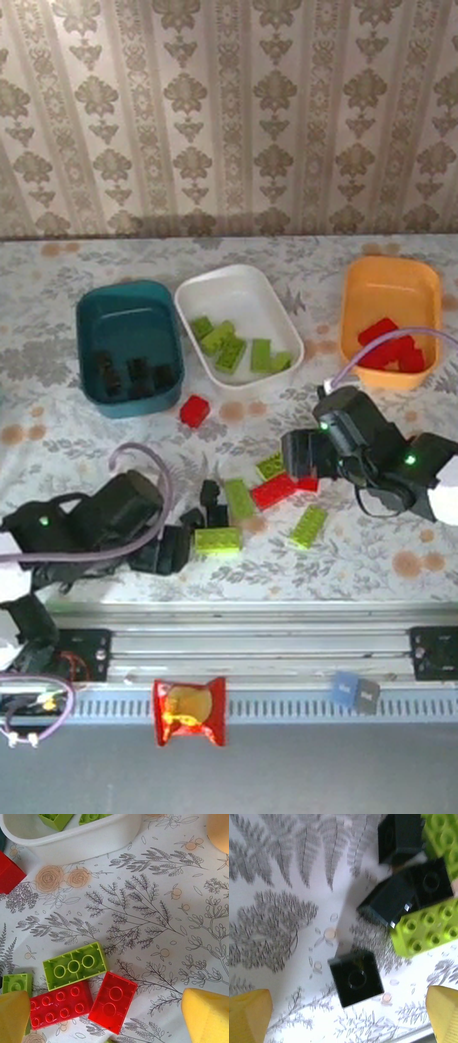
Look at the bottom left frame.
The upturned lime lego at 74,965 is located 4.2 inches from the end effector's fingertips.
